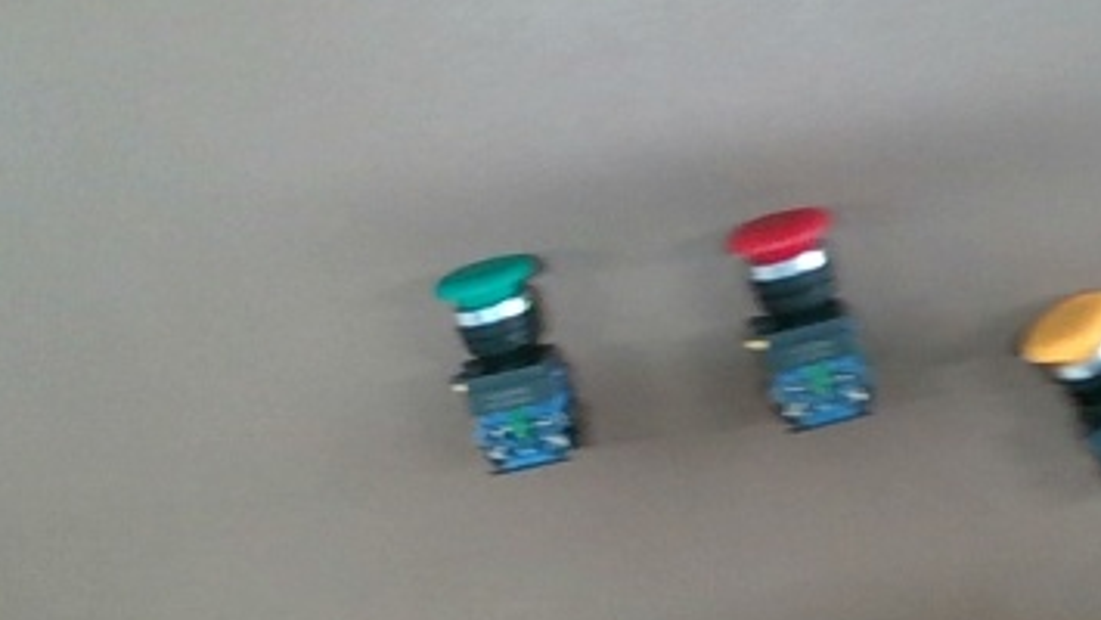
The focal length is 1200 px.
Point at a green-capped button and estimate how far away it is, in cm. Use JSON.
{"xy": [491, 280], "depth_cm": 44.9}
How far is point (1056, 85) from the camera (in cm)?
44.4
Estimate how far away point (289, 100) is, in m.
0.463
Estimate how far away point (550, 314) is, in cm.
47.5
